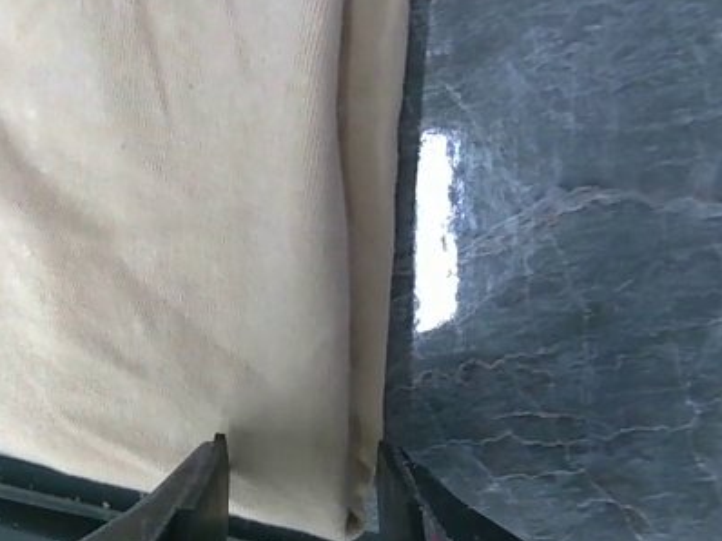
Robot self-check: advance 10 cm in gripper direction; still short of the tan cloth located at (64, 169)? True or false?

False.

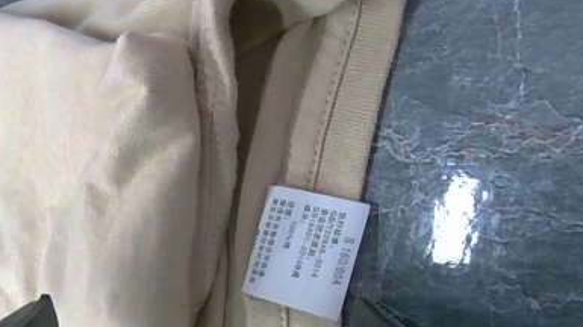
Robot self-check: advance 2 cm in gripper direction; still short of the tan cloth located at (100, 129)? True or false?

True.

